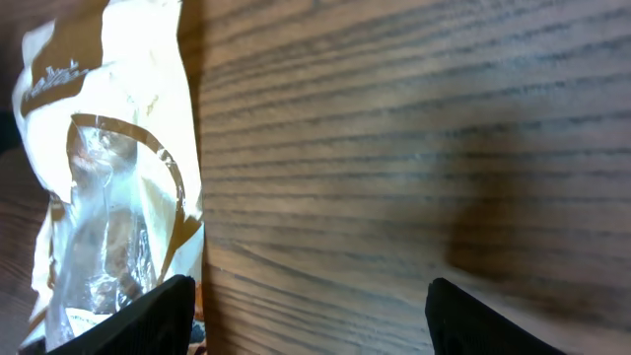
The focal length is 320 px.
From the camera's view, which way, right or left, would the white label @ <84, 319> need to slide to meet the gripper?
right

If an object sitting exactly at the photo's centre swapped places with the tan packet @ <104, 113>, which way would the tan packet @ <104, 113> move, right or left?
right

